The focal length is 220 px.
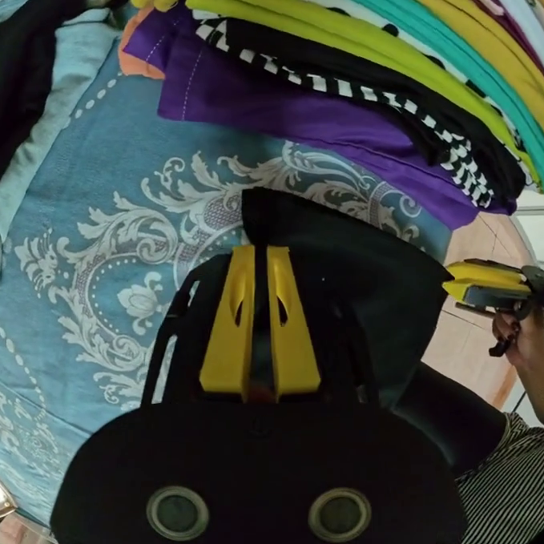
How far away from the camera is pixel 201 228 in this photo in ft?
0.818

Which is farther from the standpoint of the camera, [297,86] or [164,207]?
[164,207]

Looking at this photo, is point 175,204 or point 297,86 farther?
point 175,204

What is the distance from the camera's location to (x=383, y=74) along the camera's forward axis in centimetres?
14.3

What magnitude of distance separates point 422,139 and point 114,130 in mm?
372

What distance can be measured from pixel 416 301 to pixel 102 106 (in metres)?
0.534

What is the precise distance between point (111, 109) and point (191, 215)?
0.609ft

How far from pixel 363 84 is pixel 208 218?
8.68 inches

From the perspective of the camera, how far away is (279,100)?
0.185 m

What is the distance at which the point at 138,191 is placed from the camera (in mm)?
225

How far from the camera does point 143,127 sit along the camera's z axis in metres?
0.210

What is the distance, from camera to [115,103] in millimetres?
193

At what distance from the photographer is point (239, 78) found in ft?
0.554

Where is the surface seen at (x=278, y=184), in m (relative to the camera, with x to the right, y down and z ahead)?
(0.008, -0.104, 0.258)

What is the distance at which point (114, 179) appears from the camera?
21.5cm

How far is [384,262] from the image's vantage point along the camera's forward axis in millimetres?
293

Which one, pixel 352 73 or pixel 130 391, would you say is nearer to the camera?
pixel 352 73

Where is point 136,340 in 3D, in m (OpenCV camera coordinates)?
(-0.174, 0.091, 0.254)

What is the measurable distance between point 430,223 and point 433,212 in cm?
4.8

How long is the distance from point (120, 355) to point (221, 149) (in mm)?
296

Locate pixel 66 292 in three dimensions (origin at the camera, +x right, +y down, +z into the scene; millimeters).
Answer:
(-272, 32, 221)
